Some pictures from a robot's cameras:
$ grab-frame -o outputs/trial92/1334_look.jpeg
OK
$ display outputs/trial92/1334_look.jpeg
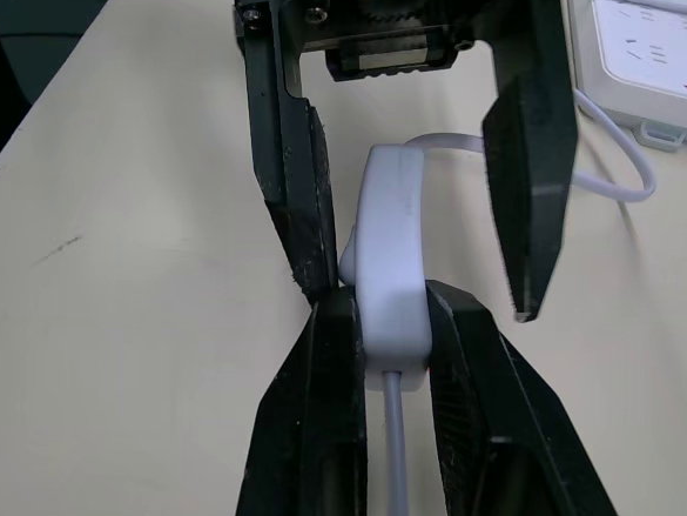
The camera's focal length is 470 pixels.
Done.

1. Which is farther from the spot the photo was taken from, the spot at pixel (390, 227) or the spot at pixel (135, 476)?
spot at pixel (135, 476)
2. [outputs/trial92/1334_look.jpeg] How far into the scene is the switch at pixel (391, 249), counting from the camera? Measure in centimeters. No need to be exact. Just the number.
9
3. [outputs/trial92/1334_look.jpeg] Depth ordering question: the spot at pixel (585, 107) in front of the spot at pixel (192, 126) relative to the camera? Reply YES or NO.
NO
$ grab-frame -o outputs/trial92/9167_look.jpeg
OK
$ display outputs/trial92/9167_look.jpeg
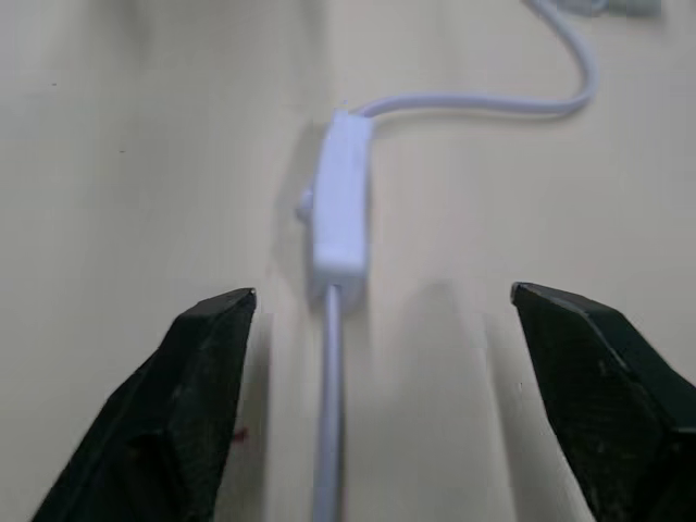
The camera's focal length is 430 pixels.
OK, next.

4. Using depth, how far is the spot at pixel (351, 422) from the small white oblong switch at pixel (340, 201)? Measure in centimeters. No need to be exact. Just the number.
6
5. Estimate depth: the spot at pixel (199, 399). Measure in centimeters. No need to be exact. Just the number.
7
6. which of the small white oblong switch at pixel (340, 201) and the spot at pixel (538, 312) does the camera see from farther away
small white oblong switch at pixel (340, 201)
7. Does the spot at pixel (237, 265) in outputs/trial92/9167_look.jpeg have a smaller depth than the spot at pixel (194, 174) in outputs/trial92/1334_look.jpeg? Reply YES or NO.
YES
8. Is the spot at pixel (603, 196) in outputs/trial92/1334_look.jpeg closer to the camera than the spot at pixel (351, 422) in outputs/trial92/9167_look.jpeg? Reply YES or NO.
NO
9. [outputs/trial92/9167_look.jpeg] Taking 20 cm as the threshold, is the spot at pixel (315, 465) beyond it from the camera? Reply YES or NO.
NO
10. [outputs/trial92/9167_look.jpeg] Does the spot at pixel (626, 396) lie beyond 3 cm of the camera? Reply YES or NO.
YES
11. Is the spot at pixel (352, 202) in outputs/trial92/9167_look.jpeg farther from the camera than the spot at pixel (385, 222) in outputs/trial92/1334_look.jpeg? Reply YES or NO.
YES
